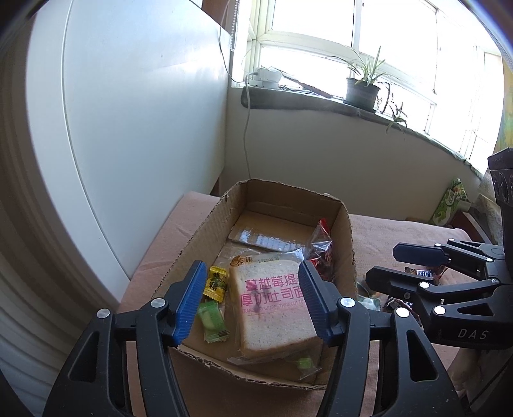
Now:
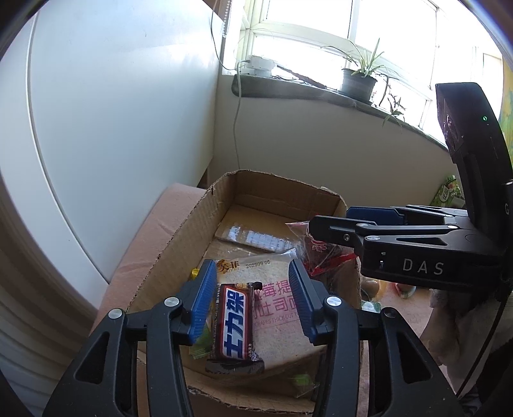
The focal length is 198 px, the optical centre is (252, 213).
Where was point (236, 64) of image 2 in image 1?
[244, 77]
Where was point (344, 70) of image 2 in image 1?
[348, 79]
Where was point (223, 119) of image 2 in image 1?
[233, 130]
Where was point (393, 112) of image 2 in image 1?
[395, 119]
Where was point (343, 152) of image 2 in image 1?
[349, 160]
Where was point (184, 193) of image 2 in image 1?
[200, 201]
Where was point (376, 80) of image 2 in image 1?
[379, 88]
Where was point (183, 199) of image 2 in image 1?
[199, 205]
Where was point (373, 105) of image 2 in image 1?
[376, 112]
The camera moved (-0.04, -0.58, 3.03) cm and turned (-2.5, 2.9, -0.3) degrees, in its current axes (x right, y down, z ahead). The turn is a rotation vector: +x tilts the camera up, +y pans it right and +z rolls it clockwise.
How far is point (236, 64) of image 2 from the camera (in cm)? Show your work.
Same point in image 1: (244, 77)
Lens distortion: too large to triangulate
Estimated depth ≈ 50.6 cm
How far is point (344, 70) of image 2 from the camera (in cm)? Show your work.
Same point in image 1: (348, 79)
Lens distortion: too large to triangulate
Estimated depth ≈ 54.9 cm
